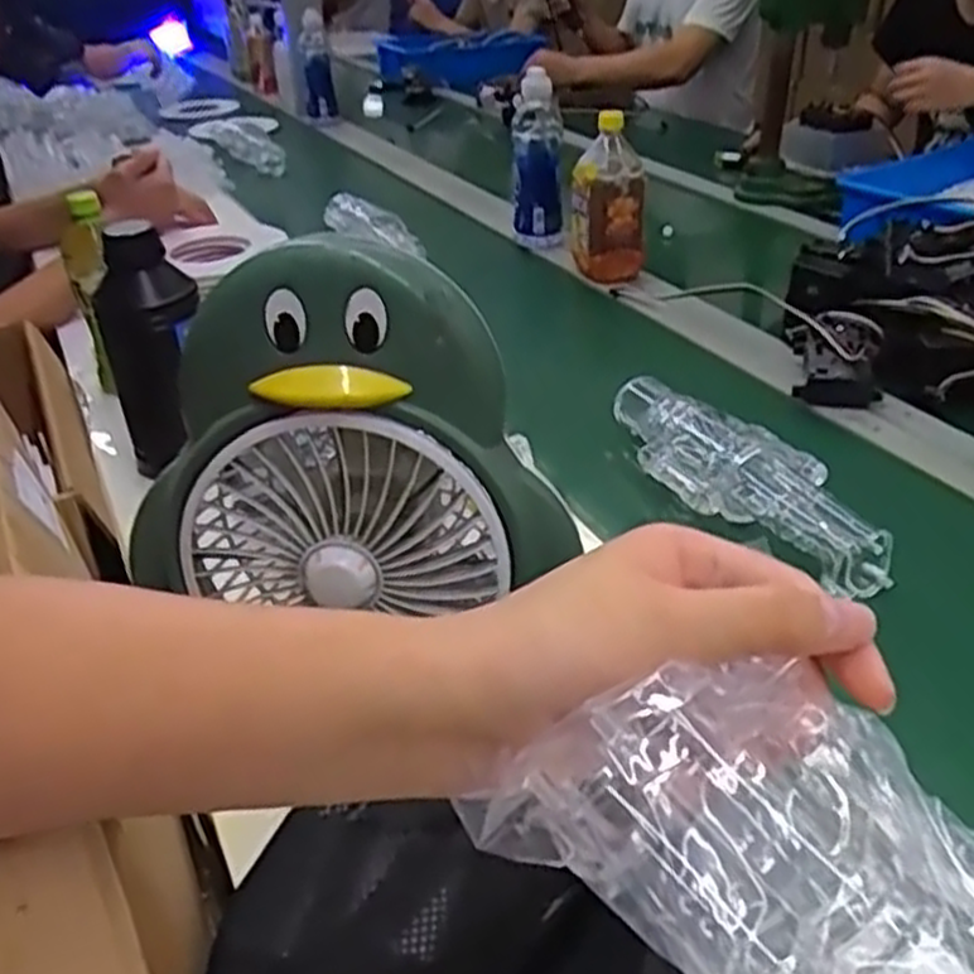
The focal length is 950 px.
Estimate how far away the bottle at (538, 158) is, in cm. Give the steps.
Edges: (535, 66), (538, 250)
Physical size ≈ 24.4 cm
Size in the image = √((538 − 535)² + (250 − 66)²) = 184 px
Depth = focal length × physical size ÷ size in the image = 950 × 24.4 ÷ 184 = 126.0 cm
